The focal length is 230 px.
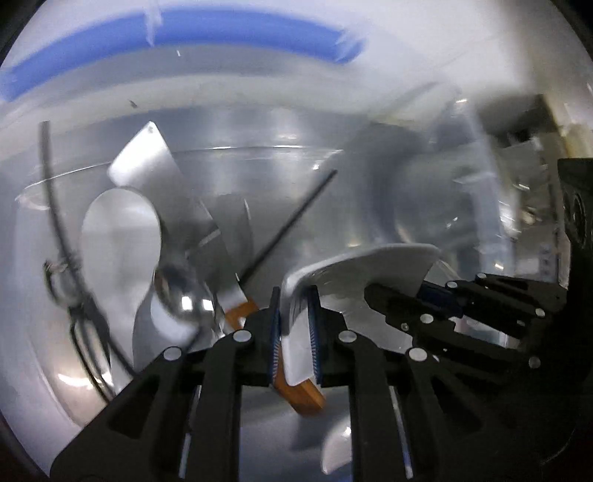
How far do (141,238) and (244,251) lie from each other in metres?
0.08

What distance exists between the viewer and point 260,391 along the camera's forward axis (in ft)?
0.50

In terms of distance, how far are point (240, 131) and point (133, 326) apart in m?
0.17

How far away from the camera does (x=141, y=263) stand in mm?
130

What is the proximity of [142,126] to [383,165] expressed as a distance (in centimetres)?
23.4

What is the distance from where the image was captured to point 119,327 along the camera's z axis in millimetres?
117

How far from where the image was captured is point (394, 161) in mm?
228

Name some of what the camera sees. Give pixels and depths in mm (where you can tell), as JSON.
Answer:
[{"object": "white spoon", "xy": [119, 237], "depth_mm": 125}, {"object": "shiny metal spoon", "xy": [185, 296]}, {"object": "black cable", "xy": [56, 207]}, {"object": "blue strip", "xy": [185, 33]}, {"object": "thin black stick", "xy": [293, 218], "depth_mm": 180}, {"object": "wooden handle", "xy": [241, 312]}]

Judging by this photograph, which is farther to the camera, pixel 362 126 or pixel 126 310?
pixel 362 126

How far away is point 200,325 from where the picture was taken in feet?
0.46

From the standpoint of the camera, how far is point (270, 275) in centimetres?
16.9

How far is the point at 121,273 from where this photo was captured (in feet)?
0.41

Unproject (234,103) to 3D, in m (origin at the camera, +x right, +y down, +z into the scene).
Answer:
(-0.053, -0.117, 0.168)

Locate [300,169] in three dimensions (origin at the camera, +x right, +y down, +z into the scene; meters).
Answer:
(0.004, -0.060, 0.188)

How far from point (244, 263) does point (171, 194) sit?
0.07 metres

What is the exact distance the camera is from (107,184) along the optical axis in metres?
0.12

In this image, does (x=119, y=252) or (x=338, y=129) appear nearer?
(x=119, y=252)

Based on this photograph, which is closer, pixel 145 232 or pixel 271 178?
pixel 145 232
